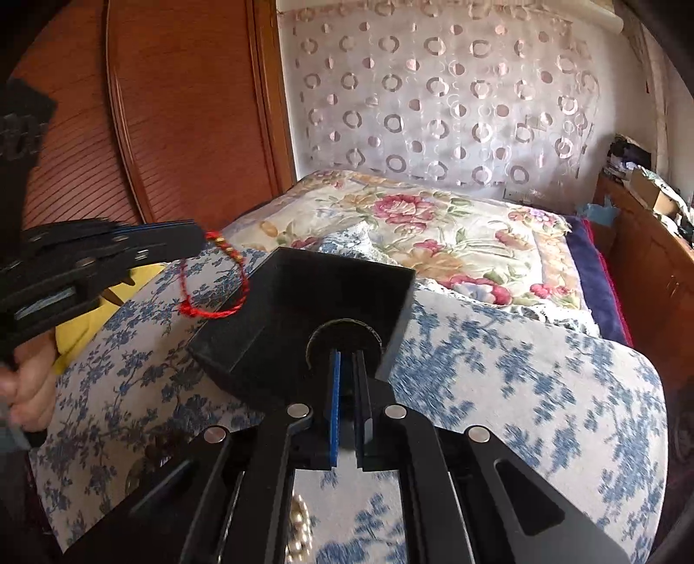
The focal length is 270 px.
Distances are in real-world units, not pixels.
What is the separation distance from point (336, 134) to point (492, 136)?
1190mm

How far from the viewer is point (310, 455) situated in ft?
0.211

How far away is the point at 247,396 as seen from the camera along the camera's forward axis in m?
0.159

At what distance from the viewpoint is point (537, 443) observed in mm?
131

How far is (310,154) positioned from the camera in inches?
80.79

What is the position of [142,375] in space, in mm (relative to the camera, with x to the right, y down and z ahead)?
(-207, 84, 204)

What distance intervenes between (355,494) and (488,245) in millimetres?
887

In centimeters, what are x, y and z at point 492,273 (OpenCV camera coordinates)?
(42.8, -5.4, 69.3)

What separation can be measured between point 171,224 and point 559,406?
287 mm

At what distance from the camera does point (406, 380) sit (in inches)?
7.50

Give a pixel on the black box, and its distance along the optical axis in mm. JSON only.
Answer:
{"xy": [304, 278], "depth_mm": 239}

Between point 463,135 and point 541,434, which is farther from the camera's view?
point 463,135

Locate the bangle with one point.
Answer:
(345, 336)

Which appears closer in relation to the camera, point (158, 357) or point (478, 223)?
point (158, 357)

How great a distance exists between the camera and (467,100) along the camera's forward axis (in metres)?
1.304

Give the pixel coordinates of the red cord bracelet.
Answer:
(217, 282)

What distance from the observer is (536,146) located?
1.263 meters

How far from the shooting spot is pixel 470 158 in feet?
5.157

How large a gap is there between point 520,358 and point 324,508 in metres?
0.190

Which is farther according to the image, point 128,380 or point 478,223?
point 478,223
